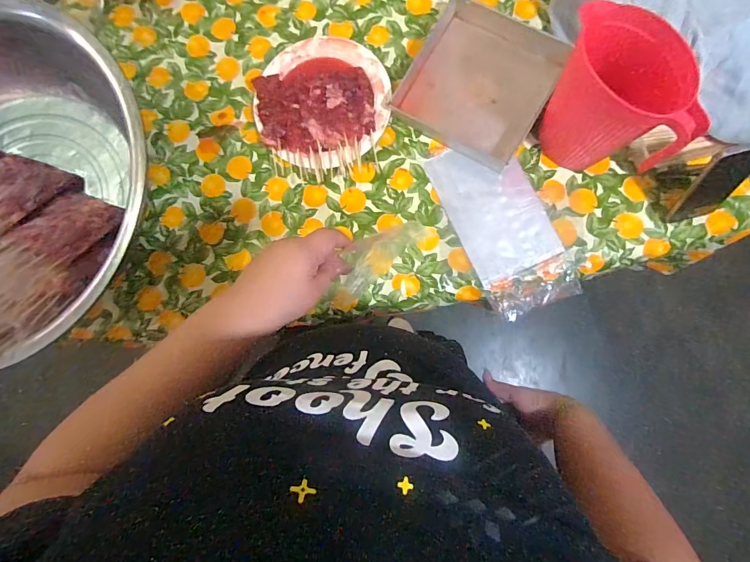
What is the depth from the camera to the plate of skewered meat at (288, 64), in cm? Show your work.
Opposite edges: (322, 35), (322, 170)
Actual span across the view ≈ 24.9 cm
Span in pixels = 170 - 35 = 135 px
Focal length ≈ 400 px
Distance = focal length · actual span / span in pixels = 400 · 24.9 / 135 = 73.8 cm
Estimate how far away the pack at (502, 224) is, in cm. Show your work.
Opposite edges: (446, 150), (524, 314)
Actual span across the view ≈ 32.1 cm
Span in pixels = √((524 - 446)² + (314 - 150)²) = 182 px
Distance = focal length · actual span / span in pixels = 400 · 32.1 / 182 = 70.5 cm
